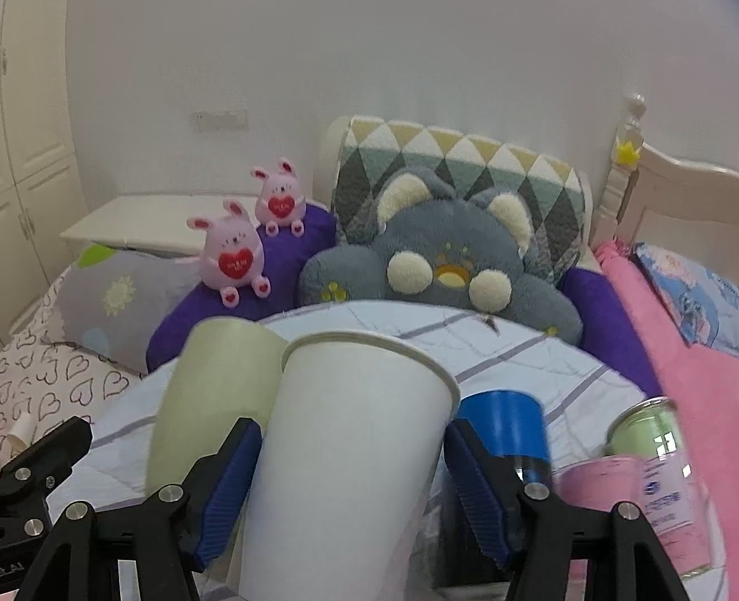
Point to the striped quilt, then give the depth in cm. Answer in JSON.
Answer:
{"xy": [526, 357], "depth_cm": 28.6}

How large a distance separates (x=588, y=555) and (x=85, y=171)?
6.588 feet

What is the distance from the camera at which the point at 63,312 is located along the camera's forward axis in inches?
29.25

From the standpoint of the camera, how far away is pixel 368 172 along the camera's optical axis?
83.4 centimetres

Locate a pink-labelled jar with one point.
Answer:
[649,469]

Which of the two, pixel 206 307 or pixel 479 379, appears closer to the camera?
pixel 479 379

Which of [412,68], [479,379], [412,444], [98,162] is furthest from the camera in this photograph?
[98,162]

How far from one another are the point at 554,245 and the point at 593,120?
1.418ft

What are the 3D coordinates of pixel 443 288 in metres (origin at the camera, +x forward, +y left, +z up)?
(0.725, -0.156, 0.026)

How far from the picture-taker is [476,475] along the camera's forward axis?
79 millimetres

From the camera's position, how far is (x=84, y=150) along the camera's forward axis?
1141 mm

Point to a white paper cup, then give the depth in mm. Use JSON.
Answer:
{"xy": [351, 458], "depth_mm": 85}

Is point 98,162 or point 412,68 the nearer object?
point 412,68

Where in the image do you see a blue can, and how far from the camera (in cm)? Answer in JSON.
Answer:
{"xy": [509, 430], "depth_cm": 15.8}

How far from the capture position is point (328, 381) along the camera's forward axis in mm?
99

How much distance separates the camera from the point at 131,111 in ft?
3.321

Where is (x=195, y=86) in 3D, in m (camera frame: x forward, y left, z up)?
(0.941, 0.589, 0.775)

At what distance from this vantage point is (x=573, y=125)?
2.584 ft

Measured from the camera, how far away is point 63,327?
737 mm

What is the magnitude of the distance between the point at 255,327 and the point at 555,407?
233 mm

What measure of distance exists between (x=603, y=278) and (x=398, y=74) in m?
0.776
